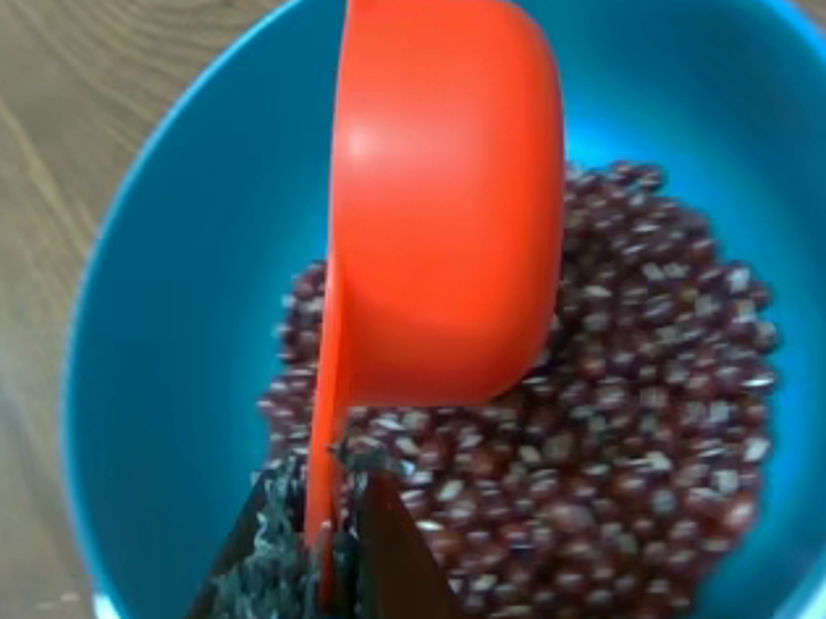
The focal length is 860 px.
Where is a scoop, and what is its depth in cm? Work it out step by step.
Position in the image: (449, 111)
Endpoints: (328, 261), (556, 278)
Span in pixels = sqrt((556 - 328)**2 + (278 - 261)**2) = 229 px
Real span ~ 2.9 cm
Depth = focal length * real span / span in pixels = 860 * 2.9 / 229 = 10.9 cm
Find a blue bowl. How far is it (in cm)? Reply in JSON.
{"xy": [711, 90], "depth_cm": 18.1}
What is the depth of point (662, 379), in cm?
18.0
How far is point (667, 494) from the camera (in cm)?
16.7
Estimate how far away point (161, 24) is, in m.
0.42
